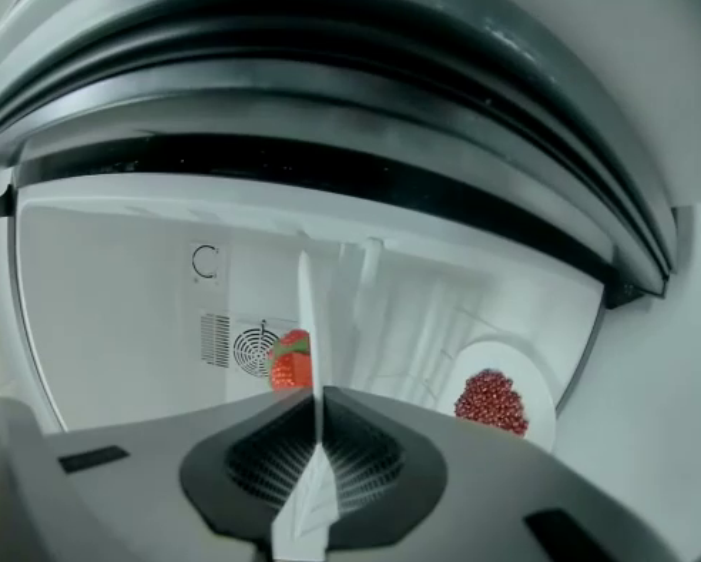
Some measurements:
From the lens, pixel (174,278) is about 0.239m away.
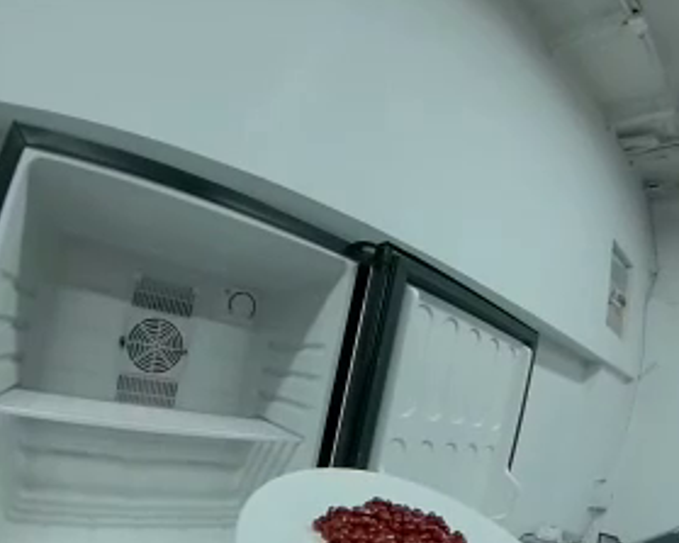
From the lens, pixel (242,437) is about 0.391m away.
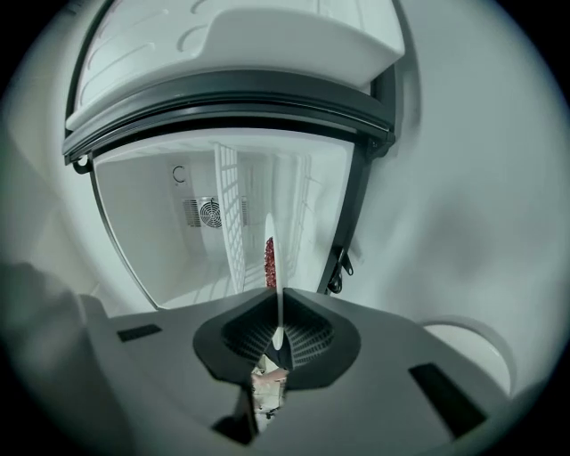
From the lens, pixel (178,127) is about 0.109m away.
